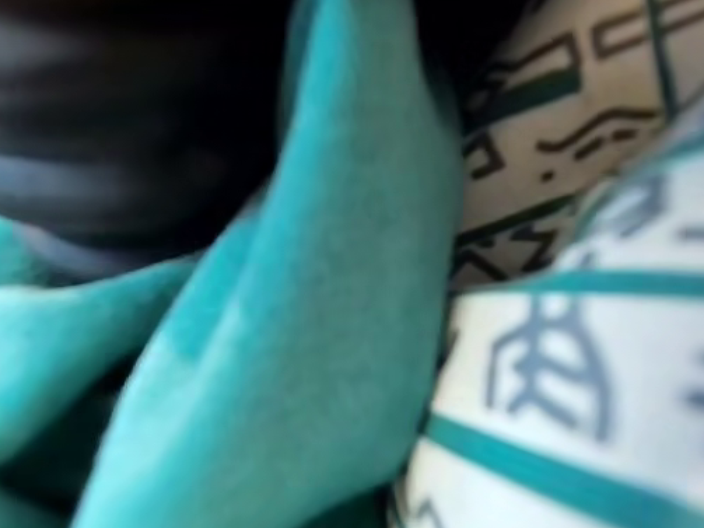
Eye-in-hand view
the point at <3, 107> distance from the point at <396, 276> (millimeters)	63
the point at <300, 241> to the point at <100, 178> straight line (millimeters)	32
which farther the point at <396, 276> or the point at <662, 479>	point at <396, 276>
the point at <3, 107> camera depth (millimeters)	66
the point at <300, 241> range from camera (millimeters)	67
